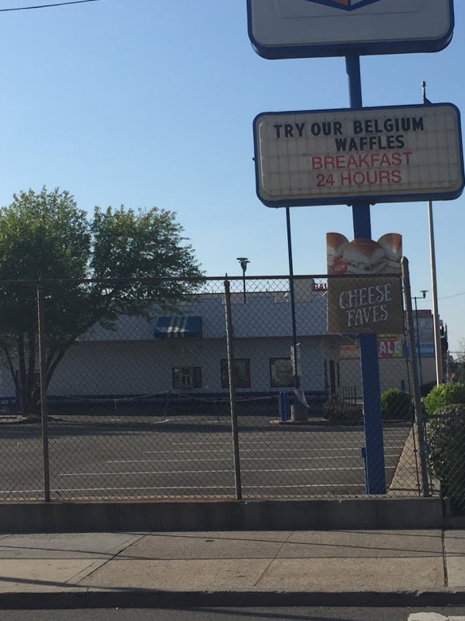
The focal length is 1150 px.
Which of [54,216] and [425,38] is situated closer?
[425,38]

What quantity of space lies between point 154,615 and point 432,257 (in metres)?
29.8

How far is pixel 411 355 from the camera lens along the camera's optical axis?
12.3 meters

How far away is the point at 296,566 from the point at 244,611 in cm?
140

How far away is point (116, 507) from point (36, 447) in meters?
11.3

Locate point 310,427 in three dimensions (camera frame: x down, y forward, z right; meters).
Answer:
(1.69, 16.59, 1.13)

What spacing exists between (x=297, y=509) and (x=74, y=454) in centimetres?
1132

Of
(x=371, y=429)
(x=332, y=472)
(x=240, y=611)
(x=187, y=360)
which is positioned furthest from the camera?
(x=187, y=360)

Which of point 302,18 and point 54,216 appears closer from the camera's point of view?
point 302,18

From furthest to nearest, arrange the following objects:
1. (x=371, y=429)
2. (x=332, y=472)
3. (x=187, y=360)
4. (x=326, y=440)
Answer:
(x=187, y=360)
(x=326, y=440)
(x=332, y=472)
(x=371, y=429)

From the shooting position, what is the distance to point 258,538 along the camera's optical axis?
39.9 ft

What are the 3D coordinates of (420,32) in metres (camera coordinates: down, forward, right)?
(-3.55, 14.64, 2.40)

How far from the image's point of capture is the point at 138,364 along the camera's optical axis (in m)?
47.5

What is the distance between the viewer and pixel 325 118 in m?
14.2

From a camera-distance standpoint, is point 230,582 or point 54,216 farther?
point 54,216

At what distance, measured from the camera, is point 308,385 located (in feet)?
120

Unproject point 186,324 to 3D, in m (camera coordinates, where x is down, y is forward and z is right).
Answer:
(0.57, 47.72, -1.92)

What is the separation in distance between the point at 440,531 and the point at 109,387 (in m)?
31.3

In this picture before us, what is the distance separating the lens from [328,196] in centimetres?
1416

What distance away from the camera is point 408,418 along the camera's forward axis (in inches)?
1191

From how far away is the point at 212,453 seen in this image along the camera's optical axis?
20.1 meters

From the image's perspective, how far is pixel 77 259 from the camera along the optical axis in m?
45.1

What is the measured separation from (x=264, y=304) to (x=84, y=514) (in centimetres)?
3085
